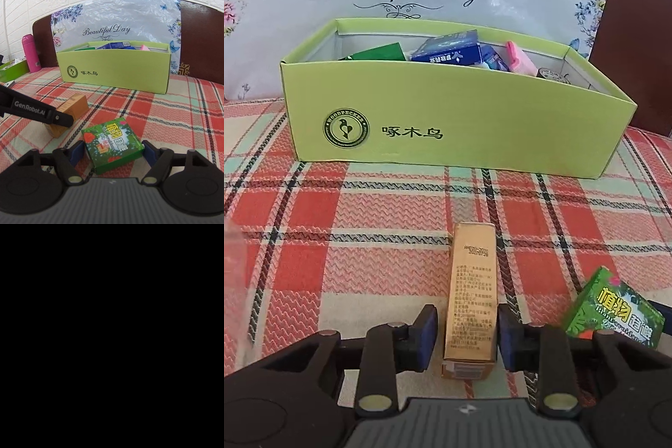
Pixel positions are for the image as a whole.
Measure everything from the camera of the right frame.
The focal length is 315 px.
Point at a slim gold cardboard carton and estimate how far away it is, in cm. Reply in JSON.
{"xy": [471, 300], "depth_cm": 14.2}
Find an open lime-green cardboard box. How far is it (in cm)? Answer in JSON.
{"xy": [454, 126], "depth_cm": 22.5}
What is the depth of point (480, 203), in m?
0.23
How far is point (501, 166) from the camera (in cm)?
26.2
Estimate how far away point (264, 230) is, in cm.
18.3
